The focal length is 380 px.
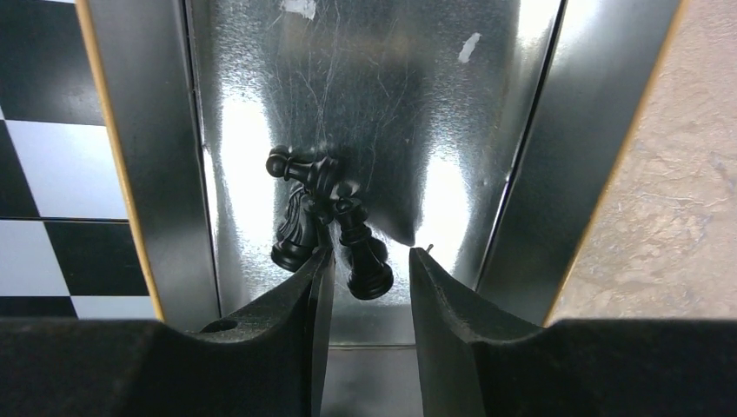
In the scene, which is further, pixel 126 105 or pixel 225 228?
pixel 225 228

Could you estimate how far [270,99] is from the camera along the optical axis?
123mm

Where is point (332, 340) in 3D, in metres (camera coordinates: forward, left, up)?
(0.180, 0.021, -0.060)

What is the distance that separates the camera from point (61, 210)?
4.71 inches

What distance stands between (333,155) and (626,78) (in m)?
0.089

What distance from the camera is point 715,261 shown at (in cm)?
18.6

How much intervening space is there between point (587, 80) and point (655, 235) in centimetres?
10.7

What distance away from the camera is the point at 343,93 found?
0.124m

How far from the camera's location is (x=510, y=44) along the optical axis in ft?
0.399

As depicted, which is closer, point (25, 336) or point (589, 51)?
point (25, 336)

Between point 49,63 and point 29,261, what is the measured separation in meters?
0.070

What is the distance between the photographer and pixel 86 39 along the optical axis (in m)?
0.069

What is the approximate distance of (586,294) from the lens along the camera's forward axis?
0.613 ft

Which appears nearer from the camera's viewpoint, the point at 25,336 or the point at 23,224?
the point at 25,336

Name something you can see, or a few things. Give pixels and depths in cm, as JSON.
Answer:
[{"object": "yellow-rimmed tray", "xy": [487, 130], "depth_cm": 13.5}]

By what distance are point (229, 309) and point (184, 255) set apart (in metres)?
0.052

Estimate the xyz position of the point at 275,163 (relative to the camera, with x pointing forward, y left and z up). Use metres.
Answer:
(0.130, 0.035, 0.018)

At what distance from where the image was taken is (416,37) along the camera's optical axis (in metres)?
0.118
